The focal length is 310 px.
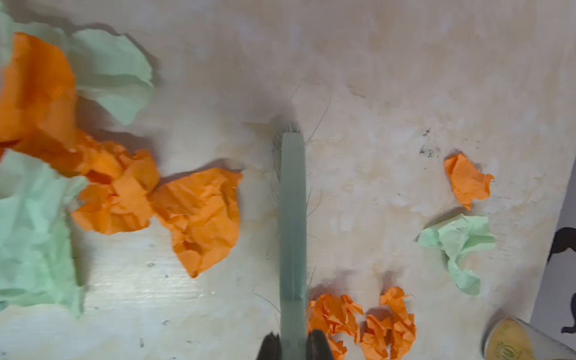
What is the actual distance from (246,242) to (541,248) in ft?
1.282

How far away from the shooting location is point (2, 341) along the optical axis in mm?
169

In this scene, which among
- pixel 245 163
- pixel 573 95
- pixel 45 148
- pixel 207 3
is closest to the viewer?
pixel 45 148

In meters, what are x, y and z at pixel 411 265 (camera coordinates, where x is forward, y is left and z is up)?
(0.293, -0.116, -0.075)

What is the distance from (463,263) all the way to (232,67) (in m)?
0.298

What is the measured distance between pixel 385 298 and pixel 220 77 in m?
0.225

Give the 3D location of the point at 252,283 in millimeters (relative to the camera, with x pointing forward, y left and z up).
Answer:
(224, 26, -69)

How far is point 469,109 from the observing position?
28.6 centimetres

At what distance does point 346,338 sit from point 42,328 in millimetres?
219

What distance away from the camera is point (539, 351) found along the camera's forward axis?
32.2cm

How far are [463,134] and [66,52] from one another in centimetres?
30.6

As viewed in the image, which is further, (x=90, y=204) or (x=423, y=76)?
(x=423, y=76)

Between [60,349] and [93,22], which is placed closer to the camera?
[93,22]

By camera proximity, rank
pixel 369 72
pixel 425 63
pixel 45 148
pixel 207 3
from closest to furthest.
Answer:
pixel 45 148
pixel 207 3
pixel 369 72
pixel 425 63

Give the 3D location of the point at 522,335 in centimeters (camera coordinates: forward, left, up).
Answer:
(34.2, -25.8, -15.9)

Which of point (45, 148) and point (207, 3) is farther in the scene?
point (207, 3)

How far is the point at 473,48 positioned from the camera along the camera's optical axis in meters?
0.273

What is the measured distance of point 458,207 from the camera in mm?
307

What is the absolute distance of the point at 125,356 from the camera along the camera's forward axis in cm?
19.7

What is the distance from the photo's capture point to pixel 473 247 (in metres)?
0.303

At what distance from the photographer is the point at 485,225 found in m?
0.304

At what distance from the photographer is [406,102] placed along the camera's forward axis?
252 millimetres
